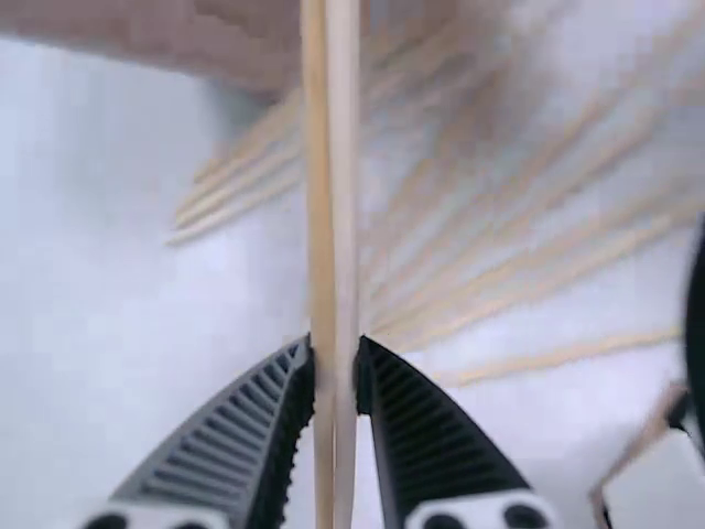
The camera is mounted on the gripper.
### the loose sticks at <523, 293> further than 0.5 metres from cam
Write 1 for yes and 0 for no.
0

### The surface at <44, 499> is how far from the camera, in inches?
Approx. 15.0 inches.

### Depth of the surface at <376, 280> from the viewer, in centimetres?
Approx. 24.5 centimetres.

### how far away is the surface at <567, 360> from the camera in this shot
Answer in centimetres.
Approx. 22.5 centimetres.

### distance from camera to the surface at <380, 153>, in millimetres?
Approx. 232 millimetres.

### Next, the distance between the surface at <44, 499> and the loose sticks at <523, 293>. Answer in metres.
Approx. 0.387 metres.

